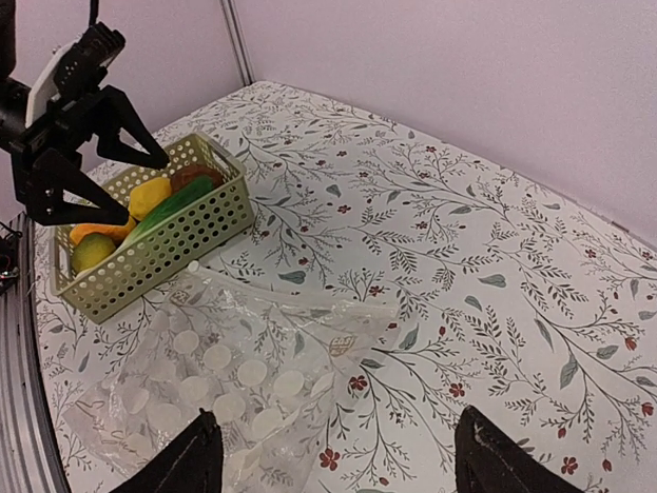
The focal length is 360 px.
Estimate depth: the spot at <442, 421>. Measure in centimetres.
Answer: about 27.2 cm
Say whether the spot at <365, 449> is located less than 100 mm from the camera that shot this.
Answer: no
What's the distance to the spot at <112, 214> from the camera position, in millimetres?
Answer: about 226 mm
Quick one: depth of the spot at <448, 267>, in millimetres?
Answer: about 386 mm
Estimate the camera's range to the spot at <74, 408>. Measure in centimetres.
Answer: about 31.9 cm
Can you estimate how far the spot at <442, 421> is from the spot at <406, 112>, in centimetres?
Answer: about 52.5 cm
